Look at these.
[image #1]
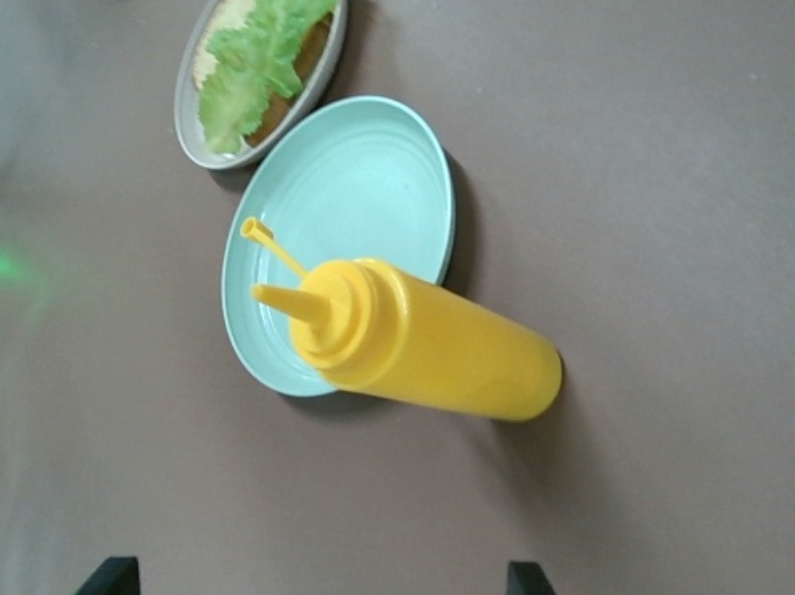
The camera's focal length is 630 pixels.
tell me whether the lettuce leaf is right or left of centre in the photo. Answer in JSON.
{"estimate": "left"}
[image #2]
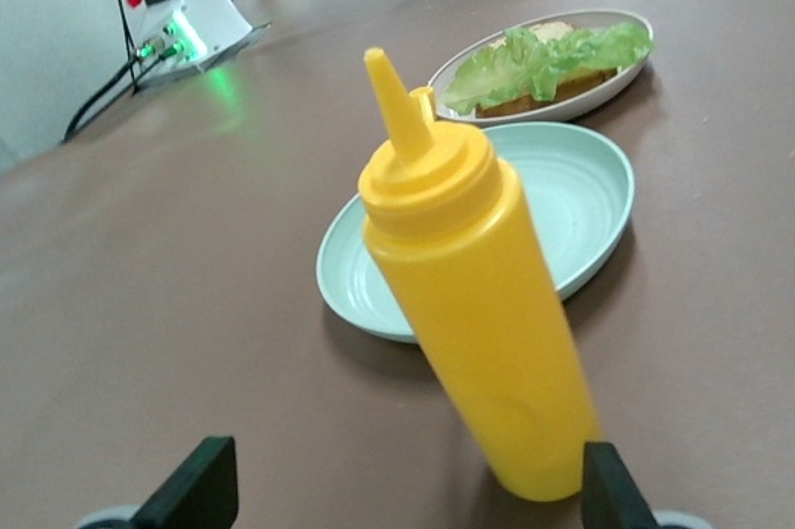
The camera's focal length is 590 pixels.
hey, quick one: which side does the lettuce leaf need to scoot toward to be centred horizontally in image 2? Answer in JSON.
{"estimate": "left"}
